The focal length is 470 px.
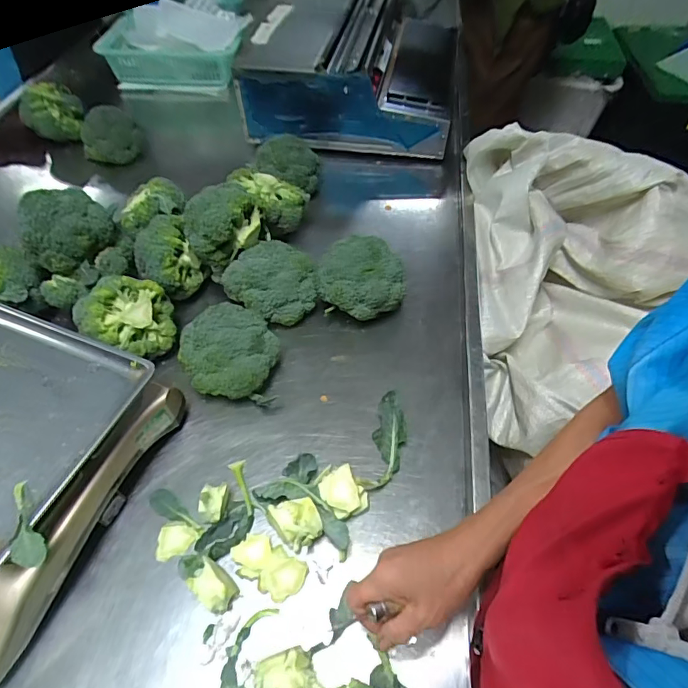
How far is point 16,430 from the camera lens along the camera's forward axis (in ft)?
1.638

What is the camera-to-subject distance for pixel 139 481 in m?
0.571

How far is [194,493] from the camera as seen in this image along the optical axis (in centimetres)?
56.1

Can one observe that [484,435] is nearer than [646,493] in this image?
No

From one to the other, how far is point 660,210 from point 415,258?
423 millimetres

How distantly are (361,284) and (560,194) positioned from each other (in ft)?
1.637

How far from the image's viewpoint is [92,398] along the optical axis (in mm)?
516

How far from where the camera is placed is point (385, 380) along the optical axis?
25.94 inches

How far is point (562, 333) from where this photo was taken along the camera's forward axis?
33.53 inches

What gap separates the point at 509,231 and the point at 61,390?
0.719m

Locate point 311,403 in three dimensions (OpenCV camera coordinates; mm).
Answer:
(-45, 83, 646)

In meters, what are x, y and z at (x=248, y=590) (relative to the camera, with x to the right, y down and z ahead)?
(-0.102, 0.263, 0.500)

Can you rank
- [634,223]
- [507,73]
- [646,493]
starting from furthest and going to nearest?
[507,73] > [634,223] > [646,493]

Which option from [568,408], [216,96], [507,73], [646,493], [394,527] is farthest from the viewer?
[507,73]

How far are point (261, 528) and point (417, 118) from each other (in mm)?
834

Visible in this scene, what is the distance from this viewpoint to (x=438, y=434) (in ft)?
2.003

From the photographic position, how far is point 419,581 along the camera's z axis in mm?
378

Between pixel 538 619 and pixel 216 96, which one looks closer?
pixel 538 619

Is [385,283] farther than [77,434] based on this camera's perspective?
Yes

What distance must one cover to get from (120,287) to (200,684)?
0.465m

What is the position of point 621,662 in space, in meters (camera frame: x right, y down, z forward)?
(0.105, 0.121, 0.178)

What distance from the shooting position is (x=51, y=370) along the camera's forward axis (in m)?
0.543

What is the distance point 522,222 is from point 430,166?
294 mm
